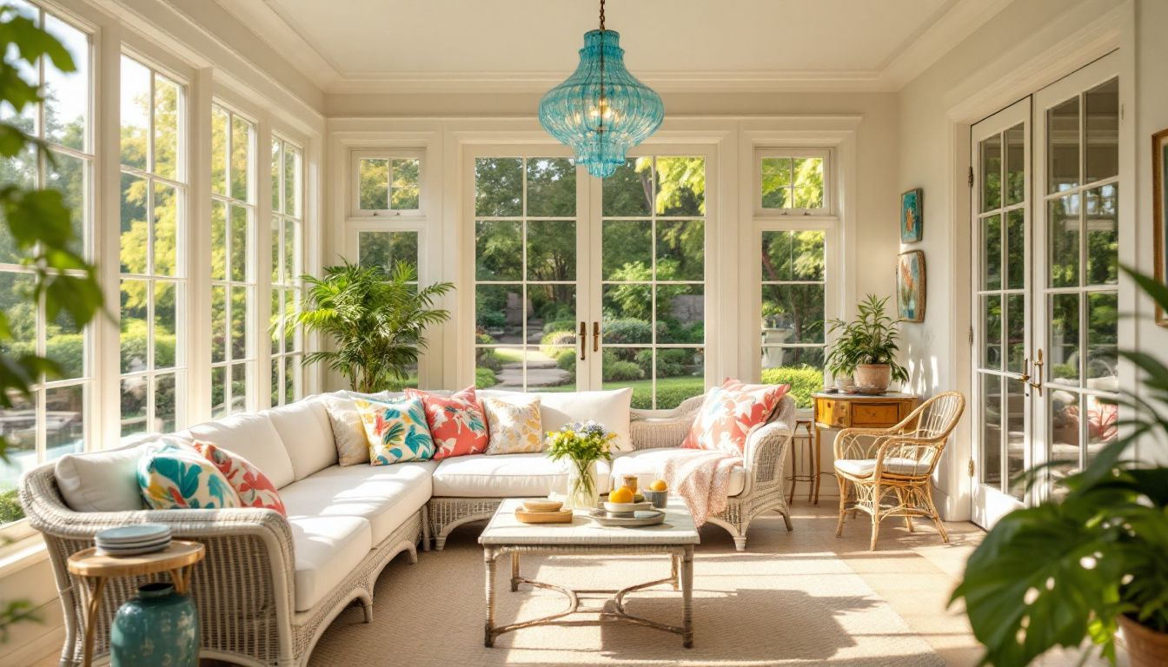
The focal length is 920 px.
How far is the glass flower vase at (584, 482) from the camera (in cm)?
412.9
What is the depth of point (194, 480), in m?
3.176
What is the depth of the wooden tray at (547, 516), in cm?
380.7
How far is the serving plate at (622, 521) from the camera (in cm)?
377.9
